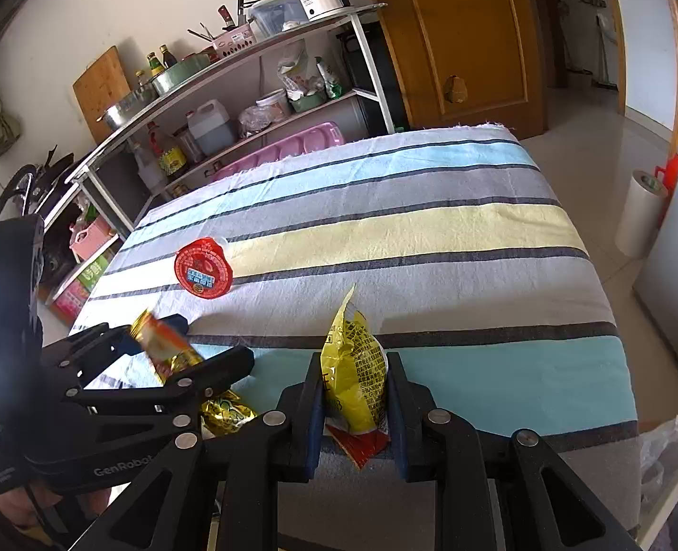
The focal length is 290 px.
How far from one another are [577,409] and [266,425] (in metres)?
0.118

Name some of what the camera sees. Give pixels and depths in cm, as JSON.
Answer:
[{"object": "gold wrapper", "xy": [164, 345], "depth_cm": 14.2}, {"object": "upright yellow snack packet", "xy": [354, 373], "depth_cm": 9.2}]

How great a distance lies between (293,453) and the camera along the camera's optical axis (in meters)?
0.066

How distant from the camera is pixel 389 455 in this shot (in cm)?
9.9

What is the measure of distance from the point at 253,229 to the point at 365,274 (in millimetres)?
131

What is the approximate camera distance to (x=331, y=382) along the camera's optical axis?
0.307 feet

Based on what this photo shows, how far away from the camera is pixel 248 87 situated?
103.2cm

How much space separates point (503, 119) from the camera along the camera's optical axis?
1.032 meters

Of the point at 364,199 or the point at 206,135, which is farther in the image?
the point at 206,135

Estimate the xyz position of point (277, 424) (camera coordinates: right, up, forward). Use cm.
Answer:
(-1.8, -4.1, 7.3)

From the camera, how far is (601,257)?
600 millimetres

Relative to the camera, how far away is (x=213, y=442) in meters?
0.070

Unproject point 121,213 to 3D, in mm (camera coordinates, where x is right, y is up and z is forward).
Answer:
(-780, 231, 820)

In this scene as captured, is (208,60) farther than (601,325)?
Yes

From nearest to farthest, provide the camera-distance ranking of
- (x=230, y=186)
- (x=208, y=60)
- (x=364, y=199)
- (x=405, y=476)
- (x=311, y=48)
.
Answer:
(x=405, y=476), (x=364, y=199), (x=230, y=186), (x=208, y=60), (x=311, y=48)

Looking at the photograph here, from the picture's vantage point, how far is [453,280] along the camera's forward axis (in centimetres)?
14.5

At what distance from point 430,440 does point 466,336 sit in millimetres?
66

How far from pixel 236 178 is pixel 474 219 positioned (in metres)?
0.306
